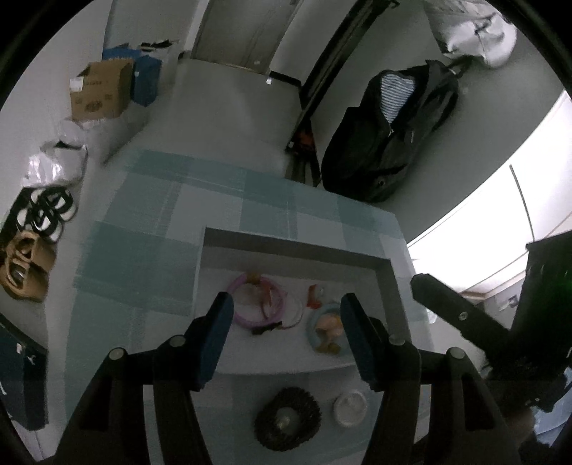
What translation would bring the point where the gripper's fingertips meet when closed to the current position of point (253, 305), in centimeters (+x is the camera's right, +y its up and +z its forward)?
(-2.9, -2.0, 5.9)

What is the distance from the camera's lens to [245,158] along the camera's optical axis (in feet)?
3.107

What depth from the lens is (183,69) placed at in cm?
127.2

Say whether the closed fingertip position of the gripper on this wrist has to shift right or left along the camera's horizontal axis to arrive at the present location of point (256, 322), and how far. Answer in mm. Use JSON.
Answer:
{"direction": "left", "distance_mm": 24}

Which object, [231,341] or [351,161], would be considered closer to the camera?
[231,341]

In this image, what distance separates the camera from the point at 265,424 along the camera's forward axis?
0.130 metres

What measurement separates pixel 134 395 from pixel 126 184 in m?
0.228

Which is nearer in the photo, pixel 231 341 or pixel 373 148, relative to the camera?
pixel 231 341

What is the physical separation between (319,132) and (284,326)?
3.594ft

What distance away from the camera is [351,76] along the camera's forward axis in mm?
778

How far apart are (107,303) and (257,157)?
3.176 ft

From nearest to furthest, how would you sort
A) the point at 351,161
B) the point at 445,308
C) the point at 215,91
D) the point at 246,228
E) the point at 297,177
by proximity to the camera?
the point at 445,308 < the point at 246,228 < the point at 351,161 < the point at 297,177 < the point at 215,91

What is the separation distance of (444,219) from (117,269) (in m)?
0.551

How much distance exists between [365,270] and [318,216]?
0.105 metres

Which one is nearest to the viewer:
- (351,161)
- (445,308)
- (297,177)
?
(445,308)

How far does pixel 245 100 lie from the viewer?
1.279 metres

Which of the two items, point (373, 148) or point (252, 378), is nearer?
point (252, 378)

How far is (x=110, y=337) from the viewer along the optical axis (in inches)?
4.79

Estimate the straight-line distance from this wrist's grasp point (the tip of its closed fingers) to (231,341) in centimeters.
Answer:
7.3

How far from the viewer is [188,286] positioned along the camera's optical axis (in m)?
0.177

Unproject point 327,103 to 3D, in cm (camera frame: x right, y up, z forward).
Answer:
(22.4, 75.2, 99.1)

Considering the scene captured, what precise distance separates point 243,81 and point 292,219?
73.19 inches

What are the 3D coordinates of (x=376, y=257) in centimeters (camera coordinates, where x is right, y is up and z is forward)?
(8.8, -1.2, 20.1)

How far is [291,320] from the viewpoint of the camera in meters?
0.196

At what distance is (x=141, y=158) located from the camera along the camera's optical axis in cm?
21.8

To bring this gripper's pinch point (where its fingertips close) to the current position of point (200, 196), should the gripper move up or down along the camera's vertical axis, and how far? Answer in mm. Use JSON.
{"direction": "up", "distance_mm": 88}

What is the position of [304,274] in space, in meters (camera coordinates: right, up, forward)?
(0.018, -0.030, 0.216)
